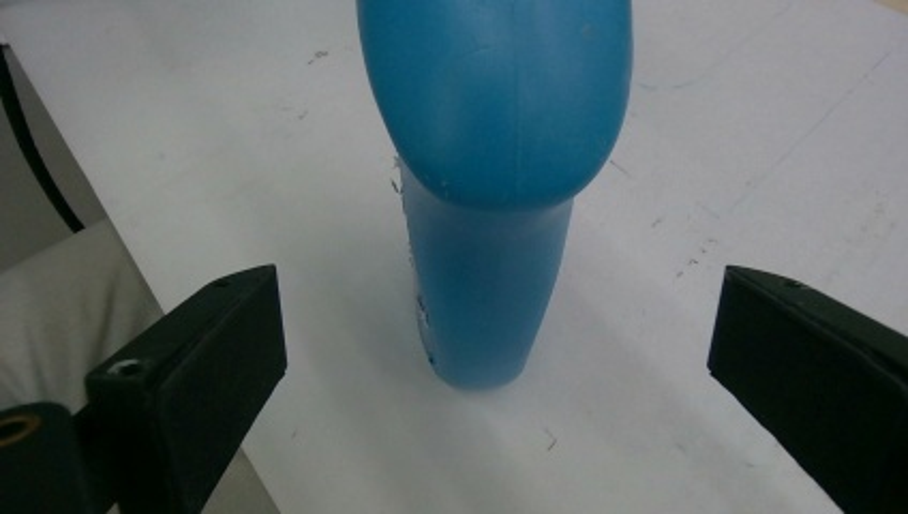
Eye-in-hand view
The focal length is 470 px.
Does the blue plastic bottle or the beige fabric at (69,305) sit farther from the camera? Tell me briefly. Probably the beige fabric.
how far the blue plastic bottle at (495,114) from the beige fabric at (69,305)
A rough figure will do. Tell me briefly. 44 centimeters or so.
